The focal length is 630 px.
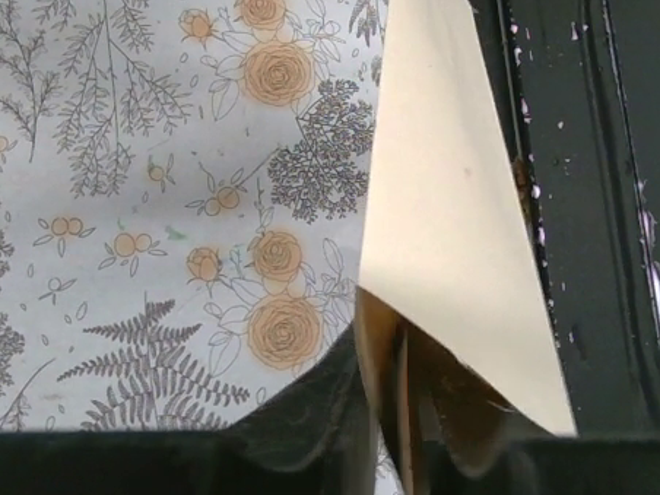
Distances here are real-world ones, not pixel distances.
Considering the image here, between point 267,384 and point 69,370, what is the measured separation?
10.4 cm

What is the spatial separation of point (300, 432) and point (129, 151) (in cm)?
31.2

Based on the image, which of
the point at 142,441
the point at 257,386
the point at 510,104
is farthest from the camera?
the point at 510,104

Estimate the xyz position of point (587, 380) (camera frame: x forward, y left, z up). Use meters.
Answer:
(0.331, -0.142, -0.073)

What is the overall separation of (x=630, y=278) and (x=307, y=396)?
11.77 inches

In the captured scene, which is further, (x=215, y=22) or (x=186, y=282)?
(x=215, y=22)

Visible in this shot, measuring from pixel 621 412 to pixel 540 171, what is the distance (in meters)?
0.141

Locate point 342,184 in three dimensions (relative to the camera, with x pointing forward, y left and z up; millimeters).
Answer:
(355, -8, 35)

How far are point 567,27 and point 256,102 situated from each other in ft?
0.624

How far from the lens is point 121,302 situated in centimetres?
35.0

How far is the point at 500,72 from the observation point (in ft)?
1.193

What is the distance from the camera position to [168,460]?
0.114 feet

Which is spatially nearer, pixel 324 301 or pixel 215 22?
pixel 324 301

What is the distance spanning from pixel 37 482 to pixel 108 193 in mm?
344

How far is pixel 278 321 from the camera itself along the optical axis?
34.5 centimetres

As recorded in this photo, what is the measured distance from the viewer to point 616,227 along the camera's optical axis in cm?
34.3

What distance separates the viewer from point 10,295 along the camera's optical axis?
13.88 inches

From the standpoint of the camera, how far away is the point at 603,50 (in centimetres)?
35.9

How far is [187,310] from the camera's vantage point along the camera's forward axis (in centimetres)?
34.8

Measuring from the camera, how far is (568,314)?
337 millimetres

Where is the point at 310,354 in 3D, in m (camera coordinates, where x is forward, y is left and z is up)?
(0.341, 0.010, -0.057)

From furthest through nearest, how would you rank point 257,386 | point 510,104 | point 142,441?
1. point 510,104
2. point 257,386
3. point 142,441
